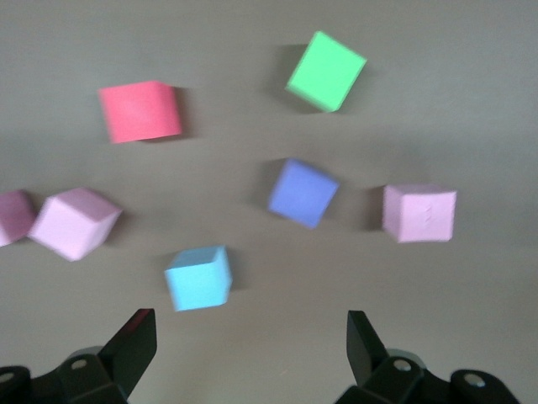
1. offset fingertips→the green block at pixel (325, 73), gripper frame, all three axes
right by 6.7 cm; up by 18.6 cm; forward by 19.9 cm
2. offset fingertips→the pink block at pixel (139, 109), gripper frame, all three axes
left by 13.6 cm; up by 15.0 cm; forward by 20.7 cm
3. offset fingertips→the purple block at pixel (417, 209), gripper frame, all three axes
right by 18.4 cm; up by 3.7 cm; forward by 22.9 cm
4. offset fingertips→the blue block at pixel (303, 191), gripper frame, all three axes
right by 4.8 cm; up by 5.9 cm; forward by 22.6 cm
